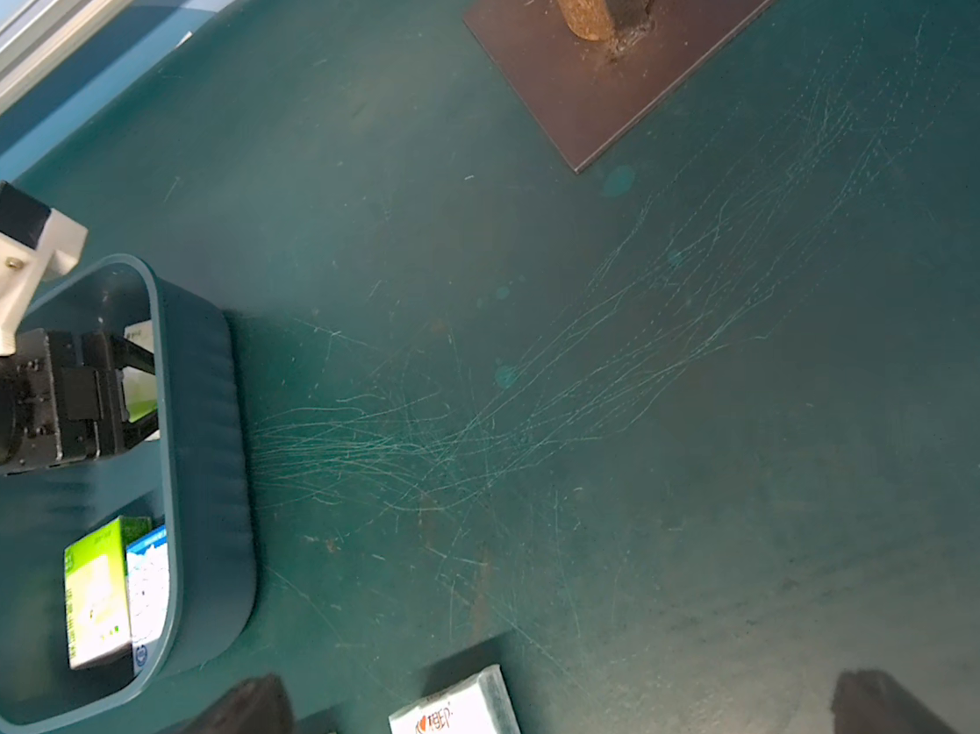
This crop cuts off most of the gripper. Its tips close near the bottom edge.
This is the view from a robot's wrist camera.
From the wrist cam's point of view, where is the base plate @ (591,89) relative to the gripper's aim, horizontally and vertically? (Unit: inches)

About 0.9 inches to the right and 3.1 inches up.

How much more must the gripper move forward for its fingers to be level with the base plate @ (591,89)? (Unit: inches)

Still 12.5 inches.

